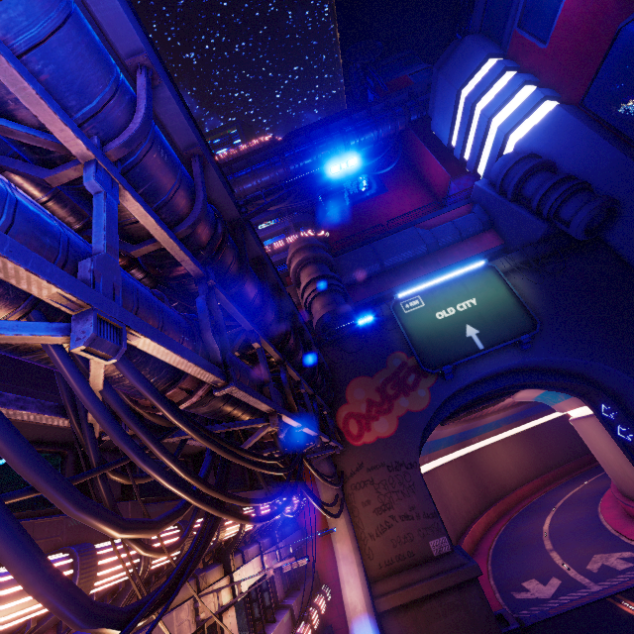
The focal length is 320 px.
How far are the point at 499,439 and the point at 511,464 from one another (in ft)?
12.0

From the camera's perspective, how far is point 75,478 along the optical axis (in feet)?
11.4

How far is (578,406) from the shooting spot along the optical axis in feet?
79.1

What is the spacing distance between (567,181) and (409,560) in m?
23.9

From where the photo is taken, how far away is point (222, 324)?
5.94 metres

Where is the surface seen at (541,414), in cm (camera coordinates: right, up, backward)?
(3747, -1629, -5294)

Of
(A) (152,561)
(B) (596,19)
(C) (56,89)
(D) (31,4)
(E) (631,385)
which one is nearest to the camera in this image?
(D) (31,4)

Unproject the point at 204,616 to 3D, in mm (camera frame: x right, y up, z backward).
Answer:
(-2943, -7843, -8297)

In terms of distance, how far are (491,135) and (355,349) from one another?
937 inches

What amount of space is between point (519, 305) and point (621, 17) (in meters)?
17.8

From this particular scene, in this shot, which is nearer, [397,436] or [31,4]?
[31,4]

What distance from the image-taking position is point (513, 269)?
21906mm

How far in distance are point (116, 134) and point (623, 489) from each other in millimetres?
37292

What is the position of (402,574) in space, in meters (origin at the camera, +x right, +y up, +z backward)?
(4.30, -12.91, -15.92)

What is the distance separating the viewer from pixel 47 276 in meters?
2.33

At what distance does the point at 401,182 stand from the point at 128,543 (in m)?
44.7

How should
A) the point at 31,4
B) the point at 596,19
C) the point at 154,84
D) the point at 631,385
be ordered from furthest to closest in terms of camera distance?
the point at 596,19
the point at 631,385
the point at 154,84
the point at 31,4

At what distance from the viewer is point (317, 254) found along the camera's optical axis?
21.8 m

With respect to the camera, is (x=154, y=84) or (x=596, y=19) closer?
(x=154, y=84)

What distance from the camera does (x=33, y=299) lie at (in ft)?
9.12

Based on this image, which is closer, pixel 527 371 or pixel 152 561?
pixel 152 561

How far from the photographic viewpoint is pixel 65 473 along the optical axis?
22.9 feet

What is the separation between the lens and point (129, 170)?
4457 millimetres
